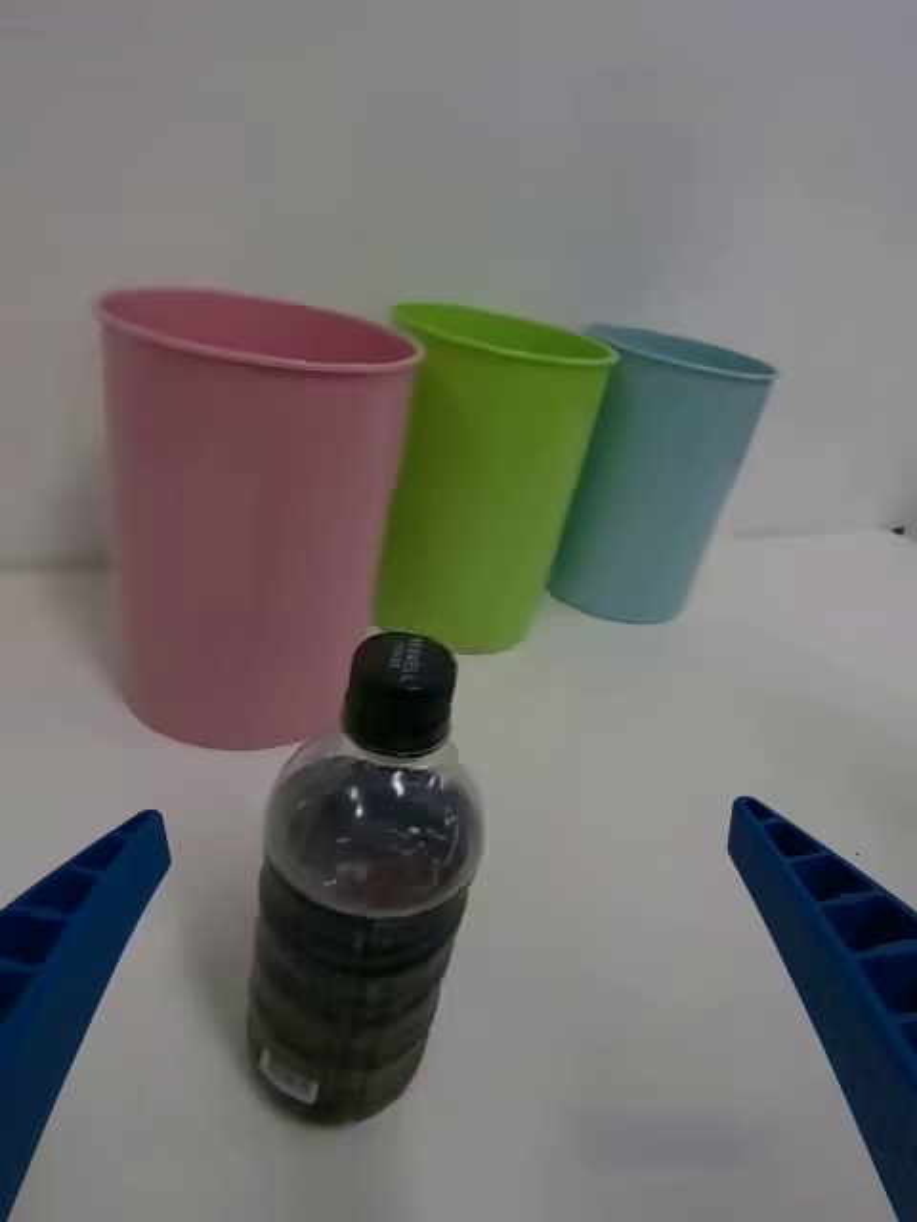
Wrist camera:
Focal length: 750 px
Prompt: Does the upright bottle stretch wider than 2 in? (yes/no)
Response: Yes.

